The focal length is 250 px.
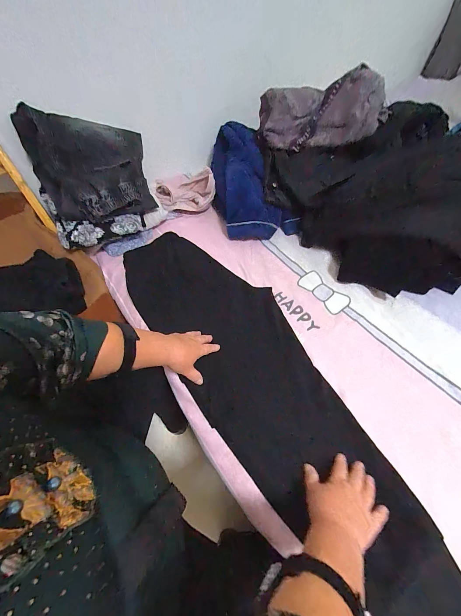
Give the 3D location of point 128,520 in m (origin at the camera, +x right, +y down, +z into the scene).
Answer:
(-0.090, 0.187, 0.220)

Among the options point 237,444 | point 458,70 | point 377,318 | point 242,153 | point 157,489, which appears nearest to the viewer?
point 157,489

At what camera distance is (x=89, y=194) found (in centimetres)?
67.6

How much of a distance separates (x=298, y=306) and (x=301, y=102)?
2.000ft

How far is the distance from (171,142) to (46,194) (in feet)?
1.57

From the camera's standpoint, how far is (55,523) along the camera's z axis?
0.536 feet

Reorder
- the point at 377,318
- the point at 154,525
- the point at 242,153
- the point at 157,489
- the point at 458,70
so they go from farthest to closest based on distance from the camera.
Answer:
the point at 458,70 > the point at 242,153 > the point at 377,318 > the point at 157,489 > the point at 154,525

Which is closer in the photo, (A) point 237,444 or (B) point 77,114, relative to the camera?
(A) point 237,444

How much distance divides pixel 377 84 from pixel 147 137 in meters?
0.70

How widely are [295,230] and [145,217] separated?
46.4cm

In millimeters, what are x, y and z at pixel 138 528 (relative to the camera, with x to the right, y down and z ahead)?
(-83, 200, 227)

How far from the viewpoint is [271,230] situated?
0.78 meters

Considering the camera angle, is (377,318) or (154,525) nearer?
(154,525)

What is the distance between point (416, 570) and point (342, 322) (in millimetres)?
423

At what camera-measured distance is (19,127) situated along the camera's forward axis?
2.163 ft

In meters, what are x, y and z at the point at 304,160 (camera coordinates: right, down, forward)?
(0.221, -0.438, 0.745)

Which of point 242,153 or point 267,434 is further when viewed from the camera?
point 242,153

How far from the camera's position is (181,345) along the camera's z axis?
468 millimetres

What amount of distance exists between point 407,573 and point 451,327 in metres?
0.48

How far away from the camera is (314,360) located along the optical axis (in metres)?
0.55

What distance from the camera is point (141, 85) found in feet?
1.83

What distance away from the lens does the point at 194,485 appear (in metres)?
0.74

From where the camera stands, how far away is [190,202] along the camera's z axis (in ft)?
2.77
